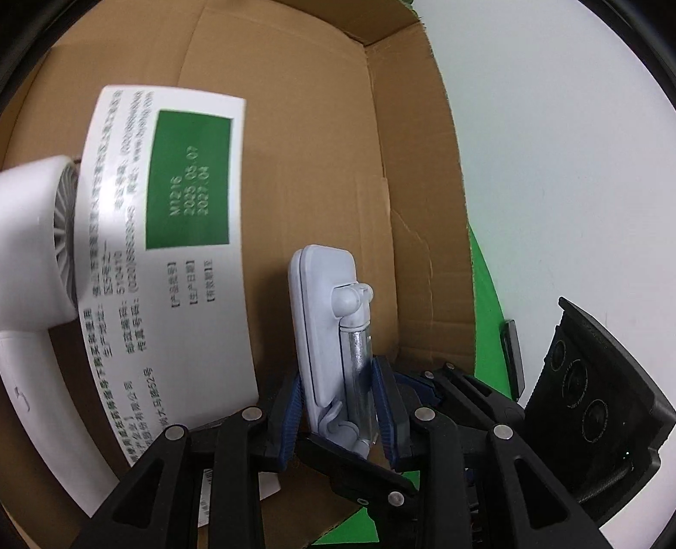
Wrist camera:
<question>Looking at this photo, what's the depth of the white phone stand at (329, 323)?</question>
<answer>That's 98 millimetres.</answer>
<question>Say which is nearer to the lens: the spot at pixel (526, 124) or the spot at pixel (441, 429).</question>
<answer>That's the spot at pixel (441, 429).</answer>
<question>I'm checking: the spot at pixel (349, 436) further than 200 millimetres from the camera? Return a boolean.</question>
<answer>False</answer>
